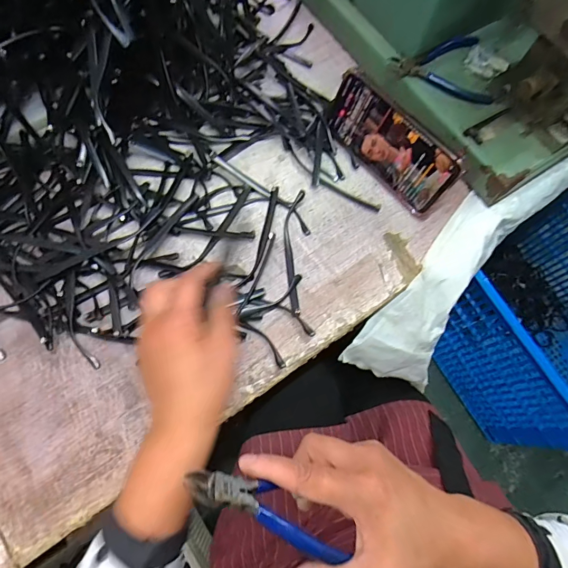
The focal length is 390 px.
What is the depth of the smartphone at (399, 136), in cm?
42.8
